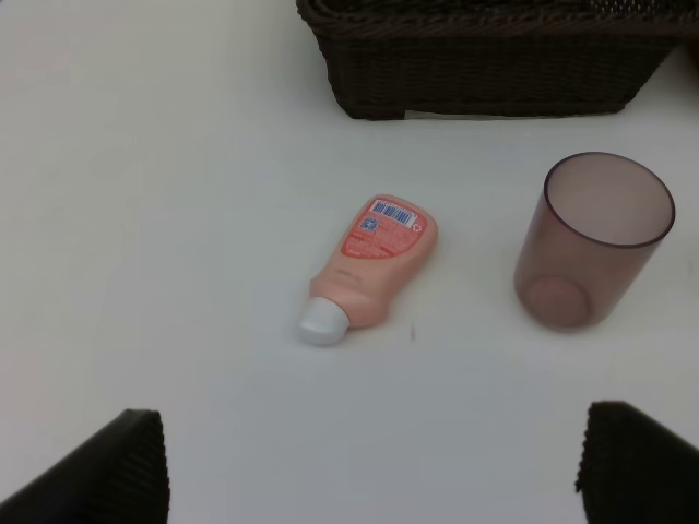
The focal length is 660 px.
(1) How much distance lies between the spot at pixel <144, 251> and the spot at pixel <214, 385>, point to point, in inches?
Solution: 4.6
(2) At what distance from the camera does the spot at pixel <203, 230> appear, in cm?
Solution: 46.7
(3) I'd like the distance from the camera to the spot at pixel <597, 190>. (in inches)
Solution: 15.5
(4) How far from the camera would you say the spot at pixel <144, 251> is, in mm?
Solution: 454
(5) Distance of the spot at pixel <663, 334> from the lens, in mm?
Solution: 427
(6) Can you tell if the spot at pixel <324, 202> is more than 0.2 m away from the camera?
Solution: yes
